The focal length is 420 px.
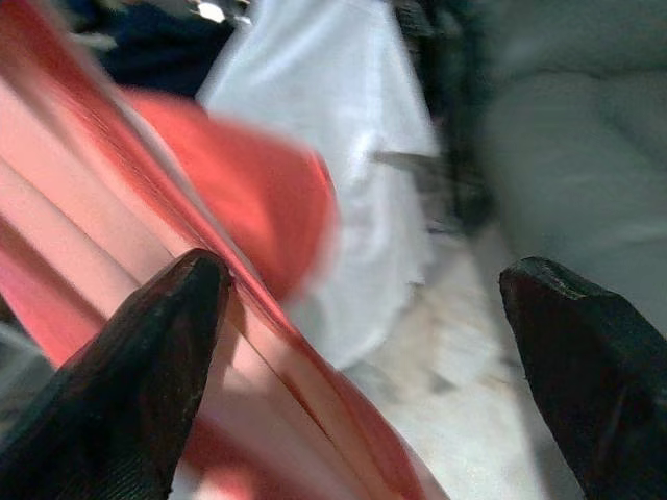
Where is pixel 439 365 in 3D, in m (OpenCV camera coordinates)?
(0.232, 0.257, 0.924)

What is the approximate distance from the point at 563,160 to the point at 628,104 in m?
0.19

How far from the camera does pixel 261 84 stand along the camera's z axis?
2.055 ft

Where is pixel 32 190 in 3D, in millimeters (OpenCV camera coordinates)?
(-65, -13, 91)

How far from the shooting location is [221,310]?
0.303 ft

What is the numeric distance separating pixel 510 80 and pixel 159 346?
1.00m

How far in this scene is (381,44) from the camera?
730 millimetres

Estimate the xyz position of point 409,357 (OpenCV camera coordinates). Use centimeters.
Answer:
(17.1, 24.8, 95.1)

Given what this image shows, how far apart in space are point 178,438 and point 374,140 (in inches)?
29.00

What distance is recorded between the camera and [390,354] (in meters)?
0.97

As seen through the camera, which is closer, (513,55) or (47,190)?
(47,190)

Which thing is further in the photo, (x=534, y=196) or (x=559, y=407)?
(x=534, y=196)

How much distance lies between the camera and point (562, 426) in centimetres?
7.8

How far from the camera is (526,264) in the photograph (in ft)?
0.32

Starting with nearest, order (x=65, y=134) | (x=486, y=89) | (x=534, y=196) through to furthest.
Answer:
(x=65, y=134), (x=534, y=196), (x=486, y=89)

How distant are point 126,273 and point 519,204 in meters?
0.81

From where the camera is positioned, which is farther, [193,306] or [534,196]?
[534,196]

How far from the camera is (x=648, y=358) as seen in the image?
62 millimetres

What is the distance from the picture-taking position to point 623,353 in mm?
63

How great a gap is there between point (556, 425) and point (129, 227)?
9.8 cm

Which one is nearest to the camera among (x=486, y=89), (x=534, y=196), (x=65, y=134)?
(x=65, y=134)

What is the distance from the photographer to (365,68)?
73.0 cm
